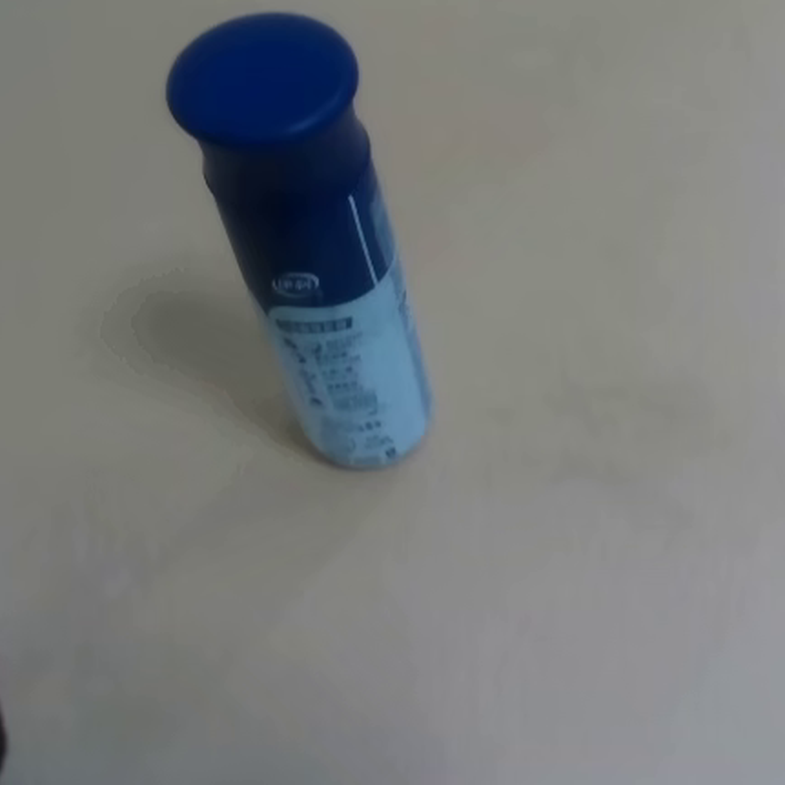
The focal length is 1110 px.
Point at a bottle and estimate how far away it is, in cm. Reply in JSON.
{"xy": [265, 88], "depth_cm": 28.0}
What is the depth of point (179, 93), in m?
0.279
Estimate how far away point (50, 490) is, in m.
0.422
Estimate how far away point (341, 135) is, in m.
0.284
